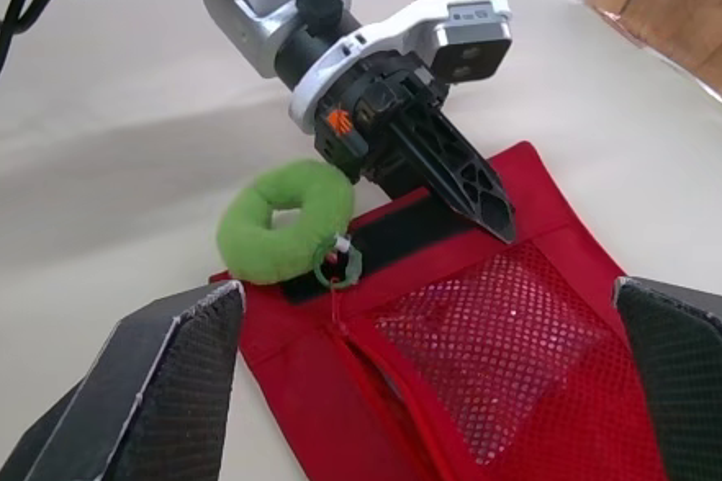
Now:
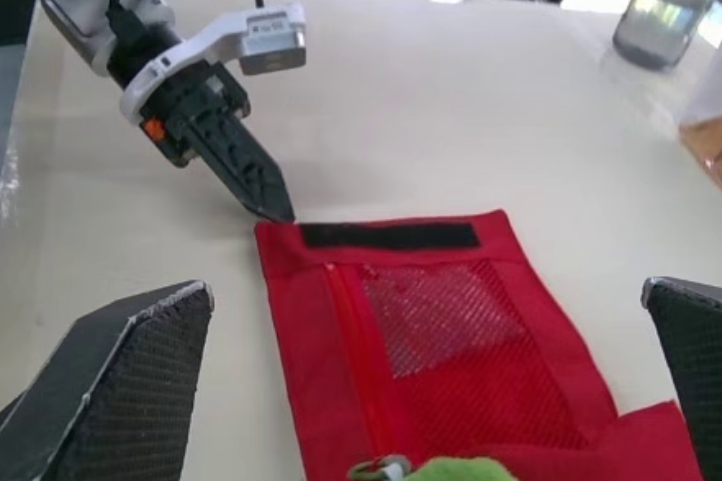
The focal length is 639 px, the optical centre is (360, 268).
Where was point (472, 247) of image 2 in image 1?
hidden
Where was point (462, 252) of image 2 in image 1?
hidden
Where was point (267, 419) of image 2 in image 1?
hidden
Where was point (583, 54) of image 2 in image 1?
out of view
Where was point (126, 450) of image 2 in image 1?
on the gripper
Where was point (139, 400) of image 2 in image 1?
on the gripper
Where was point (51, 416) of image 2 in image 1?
on the gripper
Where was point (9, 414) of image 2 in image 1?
on the gripper
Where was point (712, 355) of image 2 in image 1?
on the gripper
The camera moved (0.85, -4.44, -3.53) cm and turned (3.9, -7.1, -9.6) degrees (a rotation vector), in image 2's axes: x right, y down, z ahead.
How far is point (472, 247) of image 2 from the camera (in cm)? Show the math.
Same point in image 1: hidden, so can't triangulate
Depth by eye ≈ 43.3 cm
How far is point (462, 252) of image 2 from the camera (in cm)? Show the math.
Same point in image 1: hidden, so can't triangulate
Depth by eye ≈ 42.9 cm
